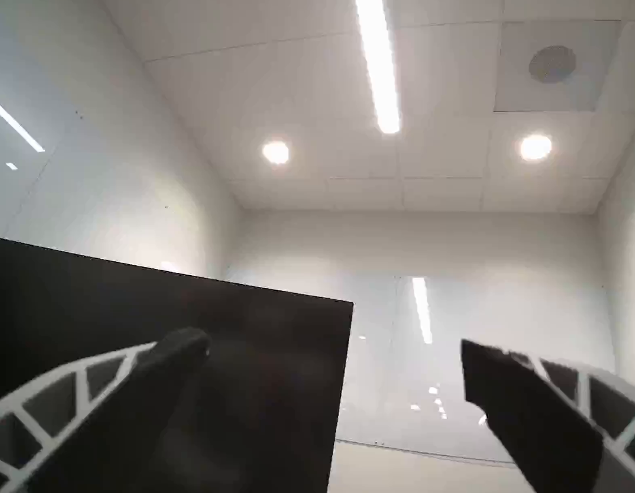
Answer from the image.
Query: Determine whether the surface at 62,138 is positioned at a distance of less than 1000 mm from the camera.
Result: no
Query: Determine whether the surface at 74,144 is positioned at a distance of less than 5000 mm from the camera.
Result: yes
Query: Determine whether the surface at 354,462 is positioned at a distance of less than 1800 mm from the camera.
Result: no
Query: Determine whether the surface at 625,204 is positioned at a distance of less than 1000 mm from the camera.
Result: no
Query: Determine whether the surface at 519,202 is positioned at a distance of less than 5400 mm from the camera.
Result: yes
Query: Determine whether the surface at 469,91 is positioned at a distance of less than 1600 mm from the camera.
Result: no
